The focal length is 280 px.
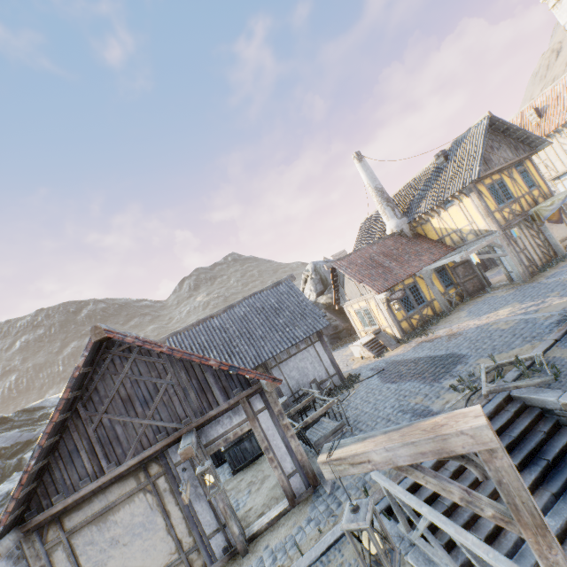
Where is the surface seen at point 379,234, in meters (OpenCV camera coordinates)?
(7.73, -3.96, 22.81)

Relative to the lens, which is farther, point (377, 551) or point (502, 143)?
point (502, 143)

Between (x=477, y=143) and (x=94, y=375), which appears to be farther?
(x=477, y=143)

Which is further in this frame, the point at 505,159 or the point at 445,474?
the point at 505,159

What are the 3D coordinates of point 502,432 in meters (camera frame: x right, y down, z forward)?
(5.03, 3.42, 6.50)

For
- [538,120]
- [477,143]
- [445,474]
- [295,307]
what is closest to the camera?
[445,474]

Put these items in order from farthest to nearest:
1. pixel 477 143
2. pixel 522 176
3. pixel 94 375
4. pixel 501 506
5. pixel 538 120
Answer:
pixel 538 120, pixel 522 176, pixel 477 143, pixel 94 375, pixel 501 506

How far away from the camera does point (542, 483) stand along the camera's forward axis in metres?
5.58

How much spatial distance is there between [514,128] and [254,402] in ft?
66.4

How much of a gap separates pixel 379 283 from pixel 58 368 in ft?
300

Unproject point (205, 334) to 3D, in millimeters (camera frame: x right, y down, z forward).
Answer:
(-3764, 2445, 13609)

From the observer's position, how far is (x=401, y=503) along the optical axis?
4.43m

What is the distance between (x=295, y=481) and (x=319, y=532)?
1398 mm

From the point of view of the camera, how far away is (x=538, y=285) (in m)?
13.3

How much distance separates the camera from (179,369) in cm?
692

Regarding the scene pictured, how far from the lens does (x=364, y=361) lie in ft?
51.5

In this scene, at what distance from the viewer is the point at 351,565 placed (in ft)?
16.1

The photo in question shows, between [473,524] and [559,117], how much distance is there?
88.4ft

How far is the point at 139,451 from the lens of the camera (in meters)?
6.36

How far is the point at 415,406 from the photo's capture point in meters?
8.71

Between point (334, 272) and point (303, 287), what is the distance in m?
9.59

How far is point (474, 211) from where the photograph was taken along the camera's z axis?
15.6 m

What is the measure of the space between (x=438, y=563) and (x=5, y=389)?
98.5 meters
